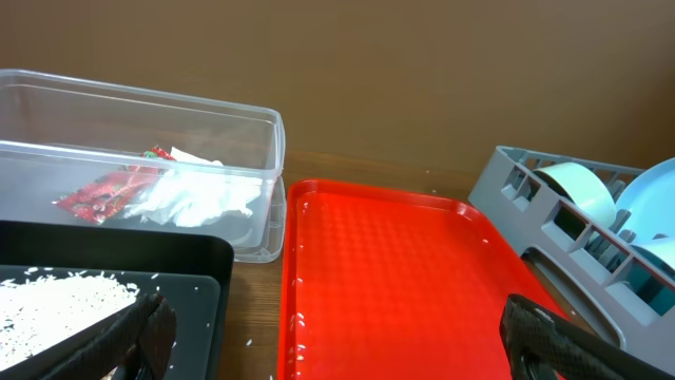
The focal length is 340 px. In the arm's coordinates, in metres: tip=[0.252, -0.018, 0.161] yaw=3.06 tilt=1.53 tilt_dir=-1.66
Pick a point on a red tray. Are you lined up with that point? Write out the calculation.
Red tray: at (401, 285)
Going straight down, the gripper lands: below the image
Error right in the image ~ 0.106 m
Error up in the image ~ 0.204 m
Image right, in the arm's axes = (cos(yaw), sin(yaw)) = (cos(3.06), sin(3.06)) = (-0.997, 0.082)
Image up, in the arm's axes = (-sin(yaw), cos(yaw)) = (-0.082, -0.997)
Move = error right * image right + error up * image up = 0.106 * (-0.997, 0.082) + 0.204 * (-0.082, -0.997) = (-0.122, -0.195) m
New position = tip + move = (0.252, -0.018) + (-0.122, -0.195) = (0.130, -0.213) m
Distance to move = sqrt((-0.122)**2 + (-0.195)**2) = 0.230 m
Lined up (within 0.02 m)? 0.230 >= 0.02, so no
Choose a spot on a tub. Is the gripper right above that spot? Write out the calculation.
Tub: at (253, 126)
Going straight down, the gripper lands: below the image
Error right in the image ~ -0.095 m
Error up in the image ~ 0.366 m
Image right, in the arm's axes = (cos(yaw), sin(yaw)) = (cos(3.06), sin(3.06)) = (-0.997, 0.082)
Image up, in the arm's axes = (-sin(yaw), cos(yaw)) = (-0.082, -0.997)
Move = error right * image right + error up * image up = -0.095 * (-0.997, 0.082) + 0.366 * (-0.082, -0.997) = (0.065, -0.373) m
New position = tip + move = (0.252, -0.018) + (0.065, -0.373) = (0.317, -0.391) m
Distance to move = sqrt(0.065**2 + (-0.373)**2) = 0.379 m
Lined up (within 0.02 m)? 0.379 >= 0.02, so no
